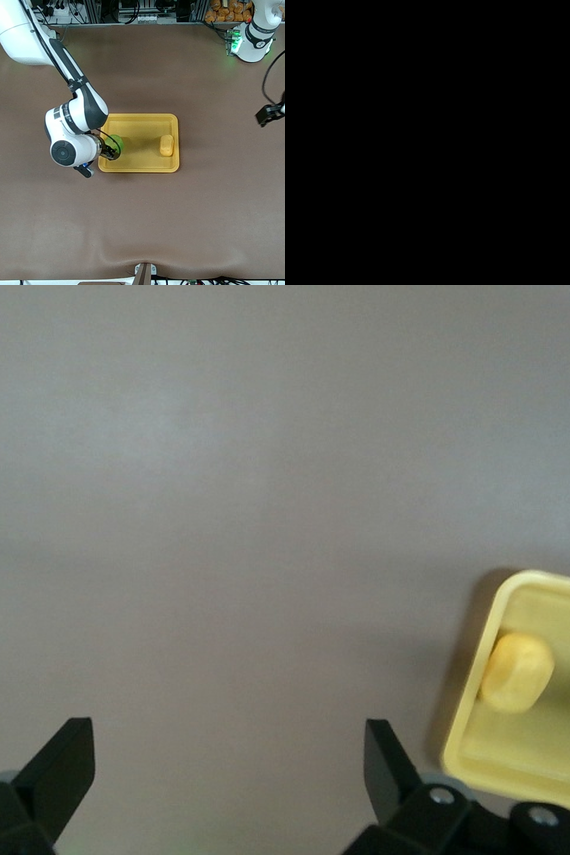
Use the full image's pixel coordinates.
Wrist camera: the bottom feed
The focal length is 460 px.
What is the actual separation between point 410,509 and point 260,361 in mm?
233

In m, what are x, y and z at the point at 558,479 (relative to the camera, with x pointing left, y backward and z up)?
(-0.294, -0.511, 0.098)

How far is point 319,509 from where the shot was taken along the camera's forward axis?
0.53 meters

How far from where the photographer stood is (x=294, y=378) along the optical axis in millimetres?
509

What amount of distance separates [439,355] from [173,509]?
337 mm

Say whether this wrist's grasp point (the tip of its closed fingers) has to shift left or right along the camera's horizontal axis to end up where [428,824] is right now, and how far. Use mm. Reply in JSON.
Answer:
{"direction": "right", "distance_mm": 49}

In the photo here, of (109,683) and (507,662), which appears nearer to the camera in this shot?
(507,662)

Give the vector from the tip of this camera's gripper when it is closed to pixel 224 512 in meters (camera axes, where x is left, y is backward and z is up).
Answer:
(0.051, -0.374, 0.131)

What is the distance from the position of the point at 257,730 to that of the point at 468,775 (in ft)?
0.83

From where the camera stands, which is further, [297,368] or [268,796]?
[268,796]

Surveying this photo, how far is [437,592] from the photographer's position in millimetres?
539

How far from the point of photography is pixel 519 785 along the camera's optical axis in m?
0.55

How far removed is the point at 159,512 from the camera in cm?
54.1

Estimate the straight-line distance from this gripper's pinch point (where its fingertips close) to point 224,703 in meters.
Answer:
0.43

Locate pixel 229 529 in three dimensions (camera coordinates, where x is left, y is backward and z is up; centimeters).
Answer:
(6.6, -54.0, 4.8)

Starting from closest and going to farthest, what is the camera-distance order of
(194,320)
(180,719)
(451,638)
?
(194,320) < (451,638) < (180,719)

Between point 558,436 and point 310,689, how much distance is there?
1.287ft

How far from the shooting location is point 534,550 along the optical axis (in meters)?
0.53

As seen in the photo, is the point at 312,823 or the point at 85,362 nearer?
the point at 85,362

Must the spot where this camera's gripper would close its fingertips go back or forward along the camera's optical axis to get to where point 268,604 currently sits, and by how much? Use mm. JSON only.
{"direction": "forward", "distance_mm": 389}

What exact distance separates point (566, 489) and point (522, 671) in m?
0.20

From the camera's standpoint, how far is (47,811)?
115 millimetres

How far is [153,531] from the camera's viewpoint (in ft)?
1.79

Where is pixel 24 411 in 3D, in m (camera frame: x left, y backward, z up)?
(0.311, -0.529, 0.189)

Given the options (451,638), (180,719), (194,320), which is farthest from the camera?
(180,719)

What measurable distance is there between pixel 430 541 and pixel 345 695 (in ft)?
0.69

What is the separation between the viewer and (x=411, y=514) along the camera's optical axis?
0.53 meters
